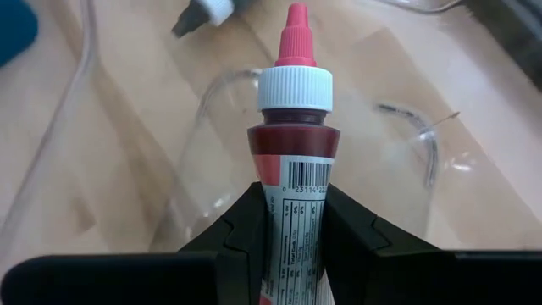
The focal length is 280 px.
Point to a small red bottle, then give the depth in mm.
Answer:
(294,127), 83 mm

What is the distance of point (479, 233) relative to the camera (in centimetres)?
15.4

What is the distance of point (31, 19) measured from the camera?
17.8 centimetres

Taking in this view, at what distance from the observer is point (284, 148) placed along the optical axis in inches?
3.29

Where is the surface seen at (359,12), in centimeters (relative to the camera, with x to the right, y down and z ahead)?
(6.0, -9.3, 18.3)

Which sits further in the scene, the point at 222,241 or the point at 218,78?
the point at 218,78

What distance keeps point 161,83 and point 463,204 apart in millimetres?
197

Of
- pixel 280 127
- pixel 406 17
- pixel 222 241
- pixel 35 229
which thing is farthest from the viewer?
pixel 406 17

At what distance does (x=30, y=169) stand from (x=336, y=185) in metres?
0.186

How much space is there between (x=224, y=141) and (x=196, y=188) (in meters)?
0.032

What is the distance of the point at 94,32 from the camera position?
0.185 m

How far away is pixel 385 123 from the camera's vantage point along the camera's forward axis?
0.168 m

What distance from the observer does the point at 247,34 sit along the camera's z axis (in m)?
0.182

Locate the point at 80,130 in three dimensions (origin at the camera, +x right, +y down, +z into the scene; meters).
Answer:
(-0.119, -0.013, 0.172)

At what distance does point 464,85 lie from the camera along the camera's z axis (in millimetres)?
172

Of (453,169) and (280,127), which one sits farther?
(453,169)

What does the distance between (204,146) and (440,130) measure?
144 millimetres

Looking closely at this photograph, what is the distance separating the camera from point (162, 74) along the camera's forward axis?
0.178 m
